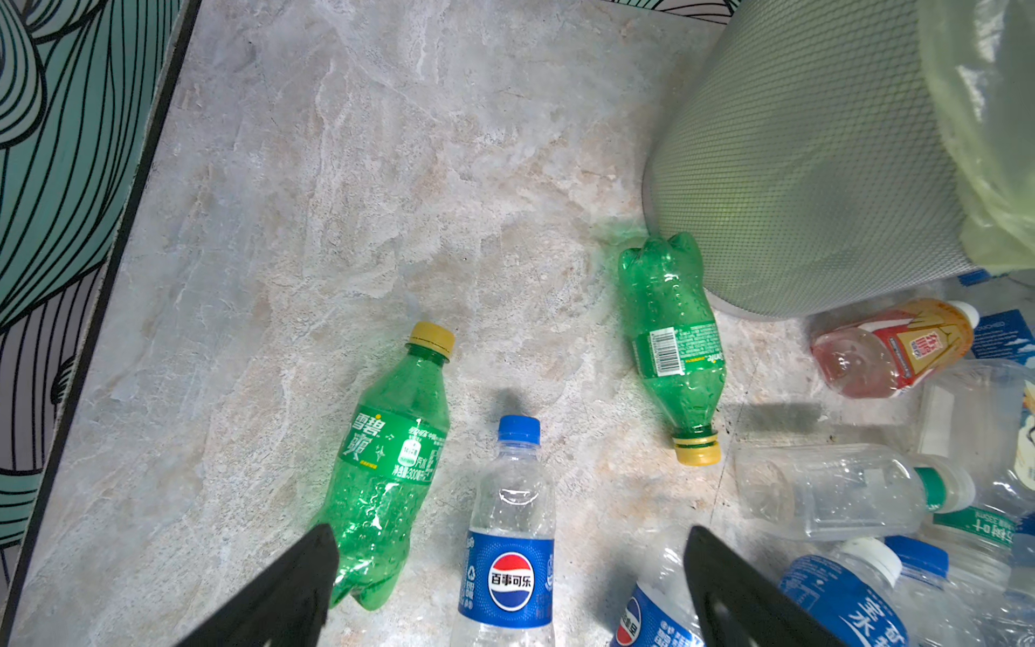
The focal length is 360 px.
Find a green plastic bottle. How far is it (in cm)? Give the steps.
Location: (393, 443)
Endpoints: (340, 450), (431, 479)
Span in pixels = sqrt((431 - 340)^2 + (479 - 450)^2) = 96 px
Actual span: about 5.6 cm
Distance from the camera = focal length * actual span / span in pixels = 360 * 5.6 / 96 = 21.0 cm
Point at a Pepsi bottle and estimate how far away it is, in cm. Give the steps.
Location: (508, 571)
Endpoints: (469, 531), (554, 531)
Span in pixels = 554 - 469 = 85 px
Actual span: about 5.3 cm
Distance from the camera = focal length * actual span / span in pixels = 360 * 5.3 / 85 = 22.4 cm
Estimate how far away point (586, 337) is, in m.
0.309
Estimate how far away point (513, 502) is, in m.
0.228
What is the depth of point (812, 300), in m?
0.279
